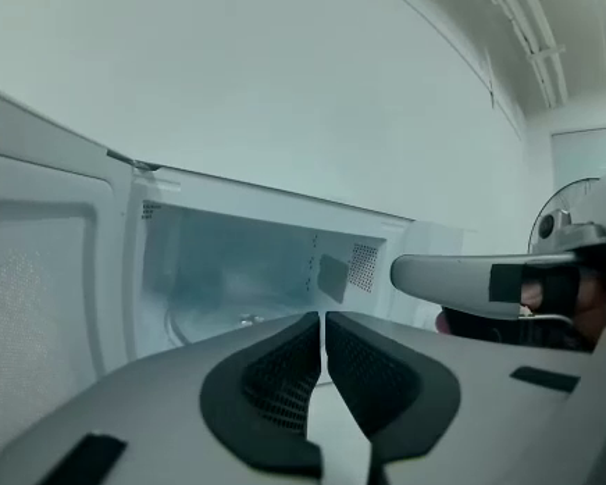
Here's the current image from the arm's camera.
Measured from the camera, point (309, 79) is 19.4 in away.
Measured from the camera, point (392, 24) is 23.2 in away.
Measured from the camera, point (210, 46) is 14.9 in away.
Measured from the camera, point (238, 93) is 17.0 in away.
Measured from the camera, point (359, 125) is 22.5 in away.
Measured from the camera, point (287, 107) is 19.0 in away.
